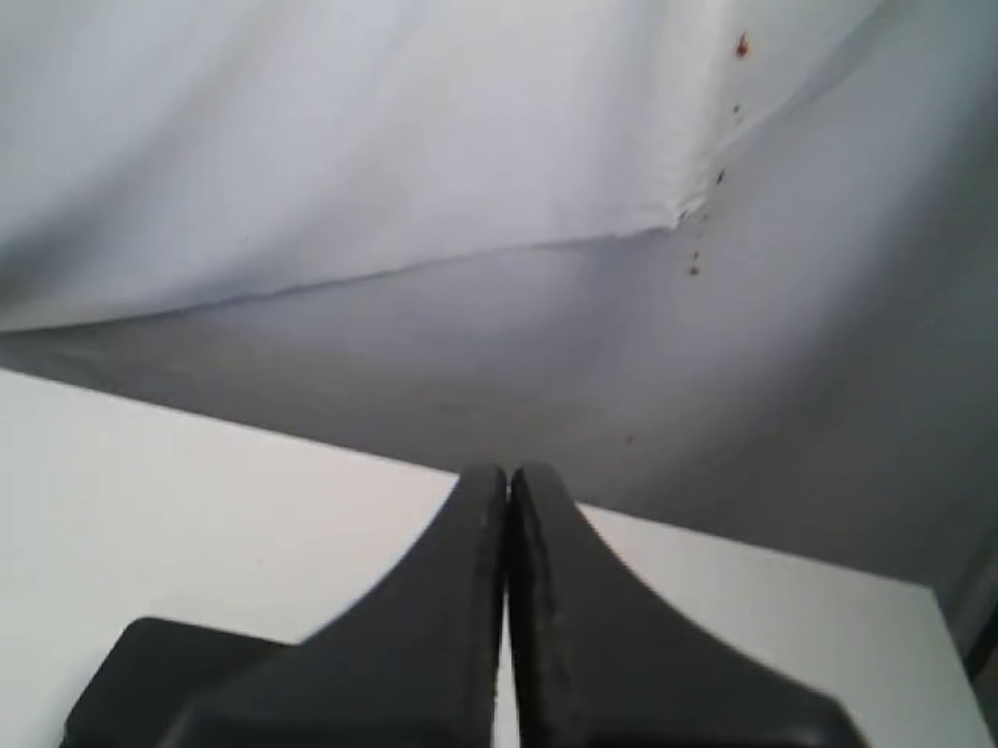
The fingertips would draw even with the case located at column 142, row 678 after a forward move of 0.25 meters.
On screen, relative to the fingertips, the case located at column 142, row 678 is lower.
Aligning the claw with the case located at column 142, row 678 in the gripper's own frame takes 0.20 meters to the left and 0.26 meters down.
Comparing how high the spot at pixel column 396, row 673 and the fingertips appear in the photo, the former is lower.
